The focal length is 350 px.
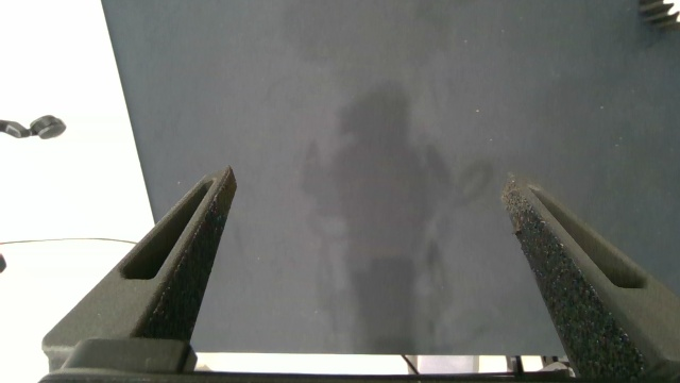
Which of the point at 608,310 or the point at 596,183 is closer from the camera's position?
the point at 608,310

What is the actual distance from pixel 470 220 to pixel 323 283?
15.7 centimetres

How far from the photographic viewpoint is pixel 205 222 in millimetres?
97

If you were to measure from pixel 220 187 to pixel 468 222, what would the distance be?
26.6 centimetres

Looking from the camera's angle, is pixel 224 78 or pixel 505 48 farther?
pixel 224 78

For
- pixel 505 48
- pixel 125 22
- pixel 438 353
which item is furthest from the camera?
pixel 438 353

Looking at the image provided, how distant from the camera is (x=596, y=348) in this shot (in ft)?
0.249

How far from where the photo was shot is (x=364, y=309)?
14.04 inches

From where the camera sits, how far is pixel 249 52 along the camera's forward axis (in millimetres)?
301

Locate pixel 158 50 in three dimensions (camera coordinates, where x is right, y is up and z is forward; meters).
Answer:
(-0.163, 0.127, 0.308)

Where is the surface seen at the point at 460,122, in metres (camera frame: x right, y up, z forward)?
(0.105, 0.059, 0.300)

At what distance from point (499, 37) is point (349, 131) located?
0.145 metres

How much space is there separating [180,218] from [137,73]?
28.7cm

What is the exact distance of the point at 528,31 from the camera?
277mm

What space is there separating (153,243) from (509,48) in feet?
0.983

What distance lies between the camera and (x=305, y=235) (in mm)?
342

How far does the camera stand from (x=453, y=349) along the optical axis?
358 mm

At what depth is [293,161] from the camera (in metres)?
0.324

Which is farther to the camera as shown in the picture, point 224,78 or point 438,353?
point 438,353

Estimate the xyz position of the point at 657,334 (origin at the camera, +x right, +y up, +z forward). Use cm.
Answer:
(6.1, -2.8, 6.6)

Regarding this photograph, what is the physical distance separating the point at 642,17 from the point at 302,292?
1.233 ft

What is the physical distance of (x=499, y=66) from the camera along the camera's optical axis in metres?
0.285

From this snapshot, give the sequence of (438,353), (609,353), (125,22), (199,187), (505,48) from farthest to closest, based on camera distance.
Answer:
(438,353) → (125,22) → (505,48) → (199,187) → (609,353)
